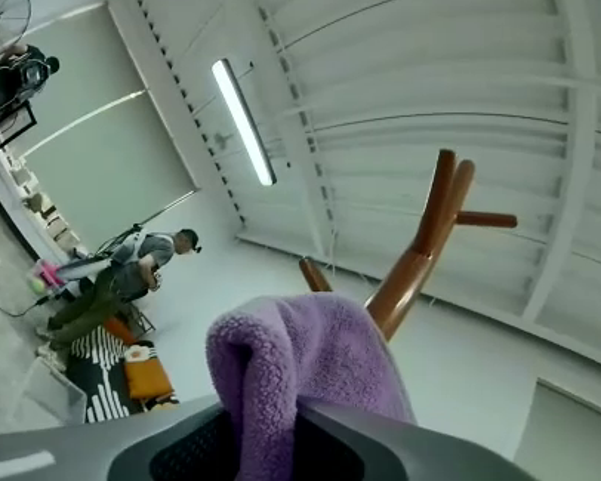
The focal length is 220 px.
[request] Has the point at (136, 104) got more than 200 cm of space between it and the camera?
[reply] Yes.
[request] Has the point at (400, 333) got more than 85 cm of space between it and the camera?
[reply] Yes.
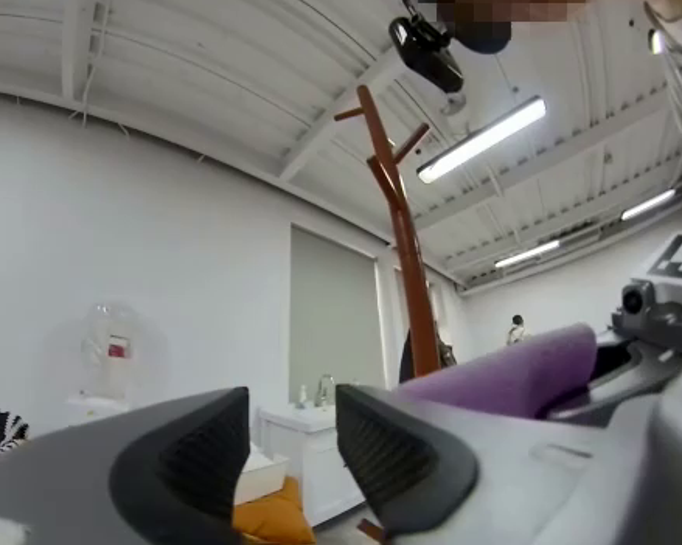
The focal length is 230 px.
[request] Has the point at (479, 159) got more than 500 cm of space between it and the camera?
[reply] No.
[request] Has the point at (271, 194) got more than 90 cm of space between it and the camera?
[reply] Yes.
